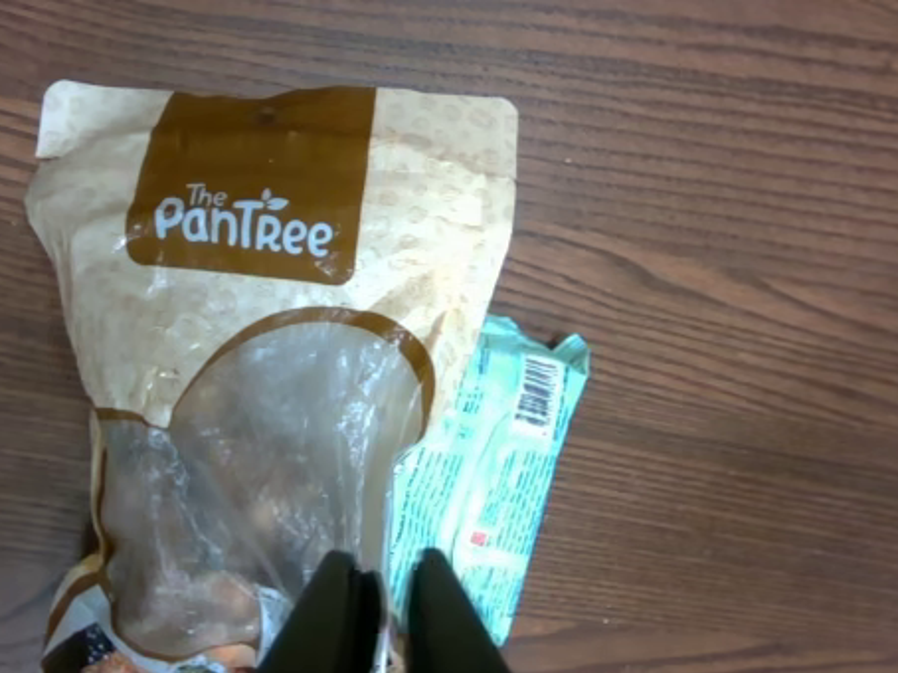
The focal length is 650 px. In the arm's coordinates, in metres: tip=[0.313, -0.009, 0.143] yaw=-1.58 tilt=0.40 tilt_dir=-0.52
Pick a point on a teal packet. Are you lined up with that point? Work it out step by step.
Teal packet: pixel (495, 476)
Going straight down, the gripper lands at: (298, 437)
Offset right in the image ≈ 0.075 m
Offset up in the image ≈ -0.024 m
Image right, in the arm's axes = (cos(yaw), sin(yaw)) = (cos(-1.58), sin(-1.58)) = (-0.009, -1.000)
Image up, in the arm's axes = (-sin(yaw), cos(yaw)) = (1.000, -0.009)
Move = offset right * image right + offset up * image up = 0.075 * (-0.009, -1.000) + (-0.024) * (1.000, -0.009) = (-0.025, -0.075) m
Target = tip + move = (0.313, -0.009) + (-0.025, -0.075) = (0.288, -0.084) m
Length of the move = sqrt((-0.025)^2 + (-0.075)^2) = 0.079 m
Lined up (within 0.02 m)? 0.079 >= 0.02, so no
